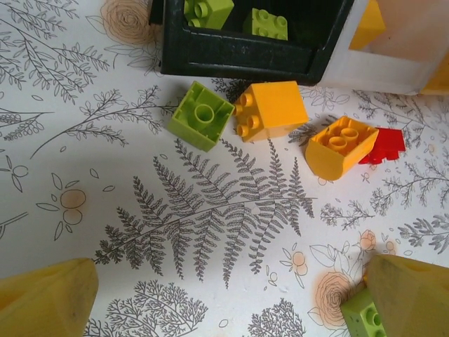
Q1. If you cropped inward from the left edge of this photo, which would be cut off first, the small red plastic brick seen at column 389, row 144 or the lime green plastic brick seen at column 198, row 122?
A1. the lime green plastic brick

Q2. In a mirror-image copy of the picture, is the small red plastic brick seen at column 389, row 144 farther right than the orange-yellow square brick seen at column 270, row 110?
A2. no

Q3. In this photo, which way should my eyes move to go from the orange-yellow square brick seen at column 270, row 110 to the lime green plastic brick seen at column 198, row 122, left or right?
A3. left

